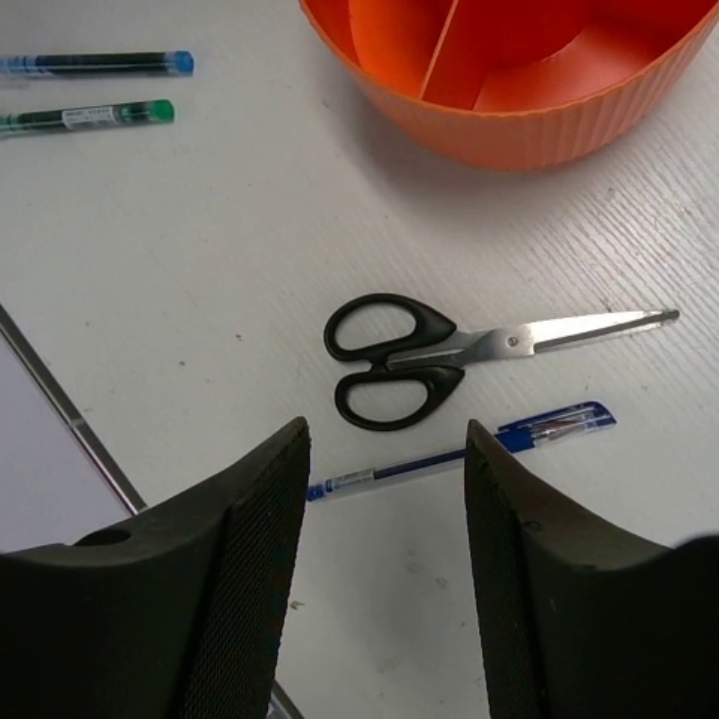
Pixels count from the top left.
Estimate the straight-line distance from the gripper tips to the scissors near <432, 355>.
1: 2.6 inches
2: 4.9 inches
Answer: 2
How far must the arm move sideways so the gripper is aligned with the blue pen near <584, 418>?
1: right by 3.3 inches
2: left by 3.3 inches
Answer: 1
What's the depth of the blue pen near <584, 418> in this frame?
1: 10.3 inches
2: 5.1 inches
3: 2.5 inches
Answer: 1
